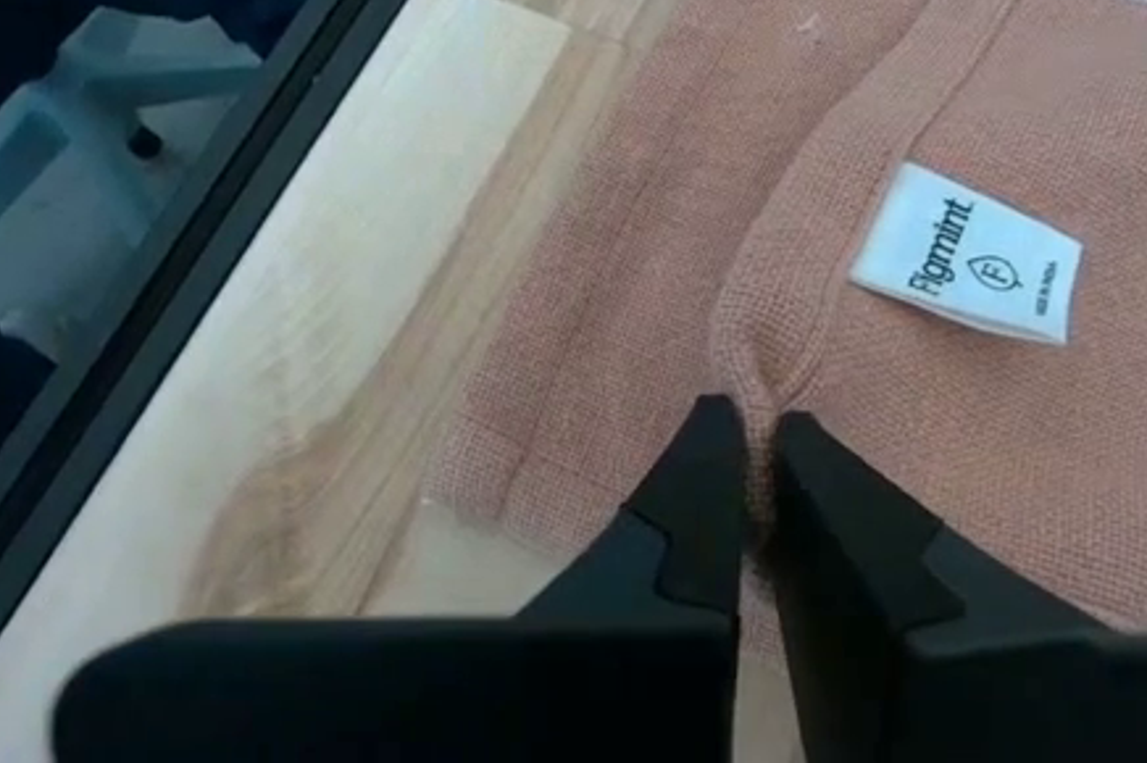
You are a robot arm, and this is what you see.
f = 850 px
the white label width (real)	3 cm
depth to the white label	14 cm
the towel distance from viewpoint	13 cm
